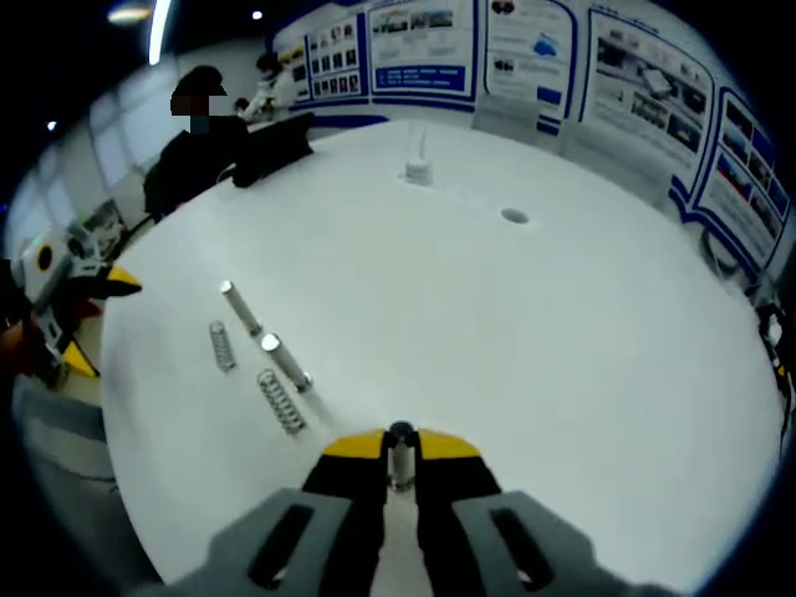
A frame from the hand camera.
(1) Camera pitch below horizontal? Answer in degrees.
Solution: 48
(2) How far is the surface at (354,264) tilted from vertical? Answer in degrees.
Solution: 90
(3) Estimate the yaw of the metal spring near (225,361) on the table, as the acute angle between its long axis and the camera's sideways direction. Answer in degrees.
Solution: 53
